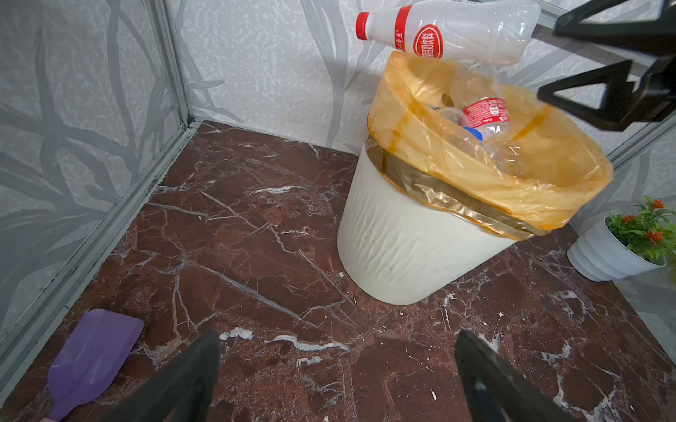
Query: Range to the white bottle near x=442, y=30?
Result: The estimated depth of the white bottle near x=442, y=30 from the camera is 23.6 centimeters.
Query: How far left/right must the TCP travel to sit in line with the white bottle near x=442, y=30?
Result: Laterally, the white bottle near x=442, y=30 lies away from the gripper tips by 10.6 centimeters to the right.
